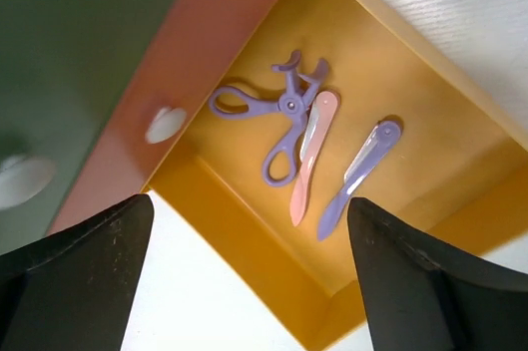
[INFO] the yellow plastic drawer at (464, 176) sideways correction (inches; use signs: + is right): 5.0
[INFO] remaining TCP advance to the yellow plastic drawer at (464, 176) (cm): 6.0
